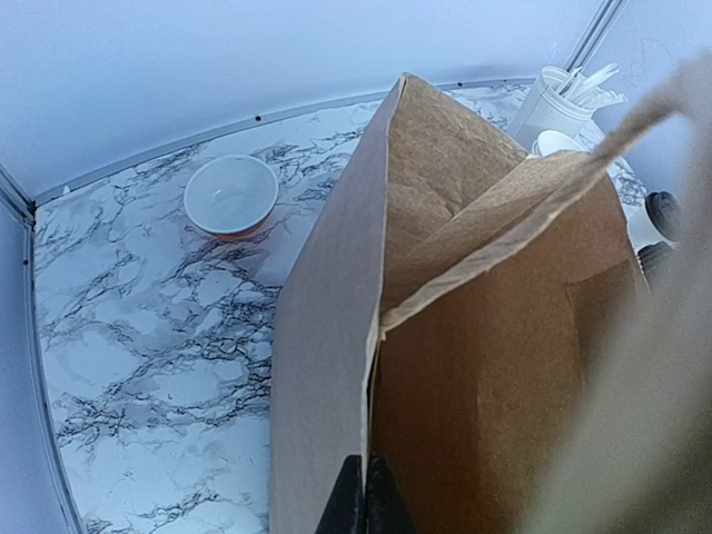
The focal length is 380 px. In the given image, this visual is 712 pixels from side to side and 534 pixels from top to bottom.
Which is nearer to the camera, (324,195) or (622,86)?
(324,195)

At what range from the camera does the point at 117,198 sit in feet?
1.512

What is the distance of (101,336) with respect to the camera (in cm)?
38.1

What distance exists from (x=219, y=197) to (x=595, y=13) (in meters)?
0.876

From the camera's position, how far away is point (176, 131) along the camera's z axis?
517 millimetres

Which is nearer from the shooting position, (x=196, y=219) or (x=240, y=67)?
(x=196, y=219)

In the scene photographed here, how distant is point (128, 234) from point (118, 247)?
0.076 ft

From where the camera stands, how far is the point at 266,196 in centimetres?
44.5

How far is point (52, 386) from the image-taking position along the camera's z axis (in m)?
0.343

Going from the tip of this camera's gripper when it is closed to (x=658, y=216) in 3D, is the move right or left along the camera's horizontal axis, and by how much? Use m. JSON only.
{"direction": "right", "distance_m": 0.449}

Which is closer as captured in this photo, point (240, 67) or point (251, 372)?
point (251, 372)

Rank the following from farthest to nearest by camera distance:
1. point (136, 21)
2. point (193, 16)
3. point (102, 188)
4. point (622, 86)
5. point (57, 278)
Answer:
point (622, 86) > point (102, 188) > point (57, 278) > point (193, 16) > point (136, 21)

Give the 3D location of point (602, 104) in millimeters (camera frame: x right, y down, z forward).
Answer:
(352, -251, 437)

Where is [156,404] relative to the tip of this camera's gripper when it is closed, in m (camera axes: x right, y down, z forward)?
(-0.234, 0.093, 0.270)

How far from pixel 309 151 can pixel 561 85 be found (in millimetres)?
392

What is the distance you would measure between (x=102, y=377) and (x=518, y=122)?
0.709 metres

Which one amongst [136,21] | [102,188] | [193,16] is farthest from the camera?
[102,188]

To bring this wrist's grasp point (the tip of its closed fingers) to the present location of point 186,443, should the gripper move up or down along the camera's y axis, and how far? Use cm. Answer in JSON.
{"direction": "down", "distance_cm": 13.1}

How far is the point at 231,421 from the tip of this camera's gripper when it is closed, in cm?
33.0

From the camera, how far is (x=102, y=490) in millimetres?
308

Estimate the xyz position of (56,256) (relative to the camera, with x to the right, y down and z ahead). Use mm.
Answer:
(-435, -25, 410)

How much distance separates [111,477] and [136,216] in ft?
1.117

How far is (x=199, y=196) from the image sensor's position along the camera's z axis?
0.435m

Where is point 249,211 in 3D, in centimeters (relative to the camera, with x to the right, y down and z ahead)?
(-14.2, -7.8, 45.4)

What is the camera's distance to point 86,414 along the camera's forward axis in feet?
1.115

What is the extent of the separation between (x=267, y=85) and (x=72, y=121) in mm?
304

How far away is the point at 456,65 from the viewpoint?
25.21 inches
